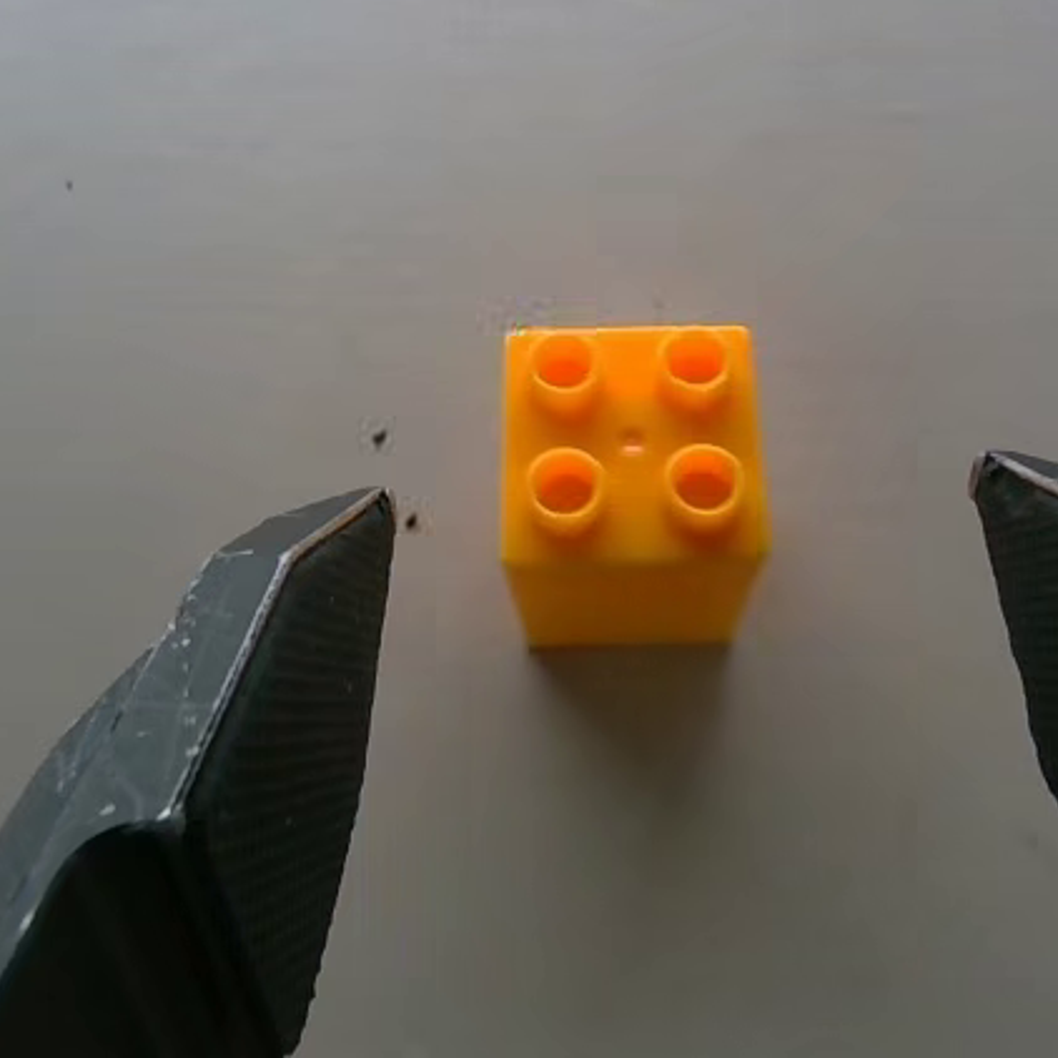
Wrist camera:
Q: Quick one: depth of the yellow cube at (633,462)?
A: ~112 millimeters
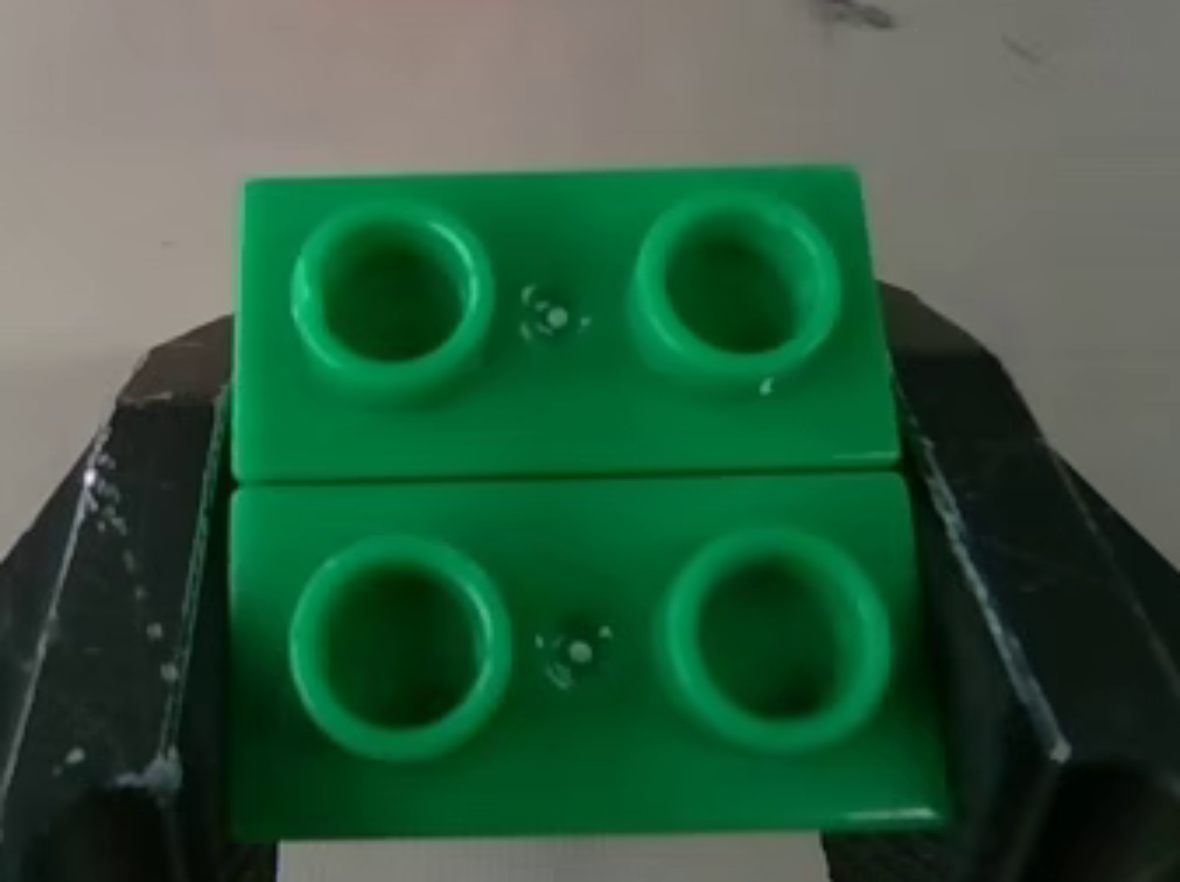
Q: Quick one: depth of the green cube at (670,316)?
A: ~72 millimeters
